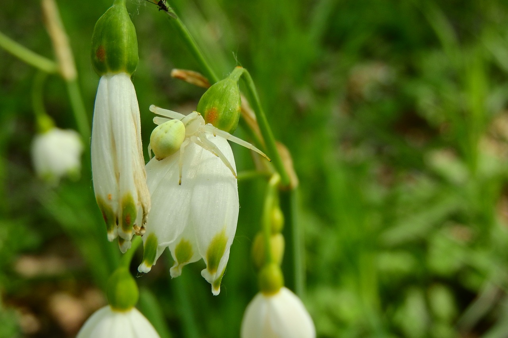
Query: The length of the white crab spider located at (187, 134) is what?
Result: 0.012 metres
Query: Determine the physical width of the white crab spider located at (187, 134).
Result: 0.007 metres
